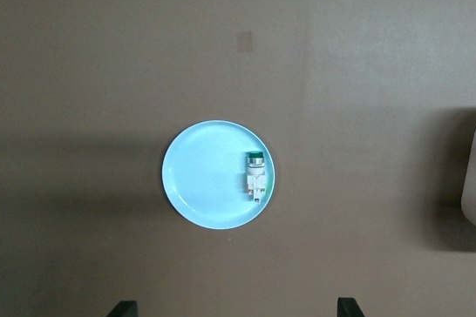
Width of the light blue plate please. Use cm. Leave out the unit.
18.5
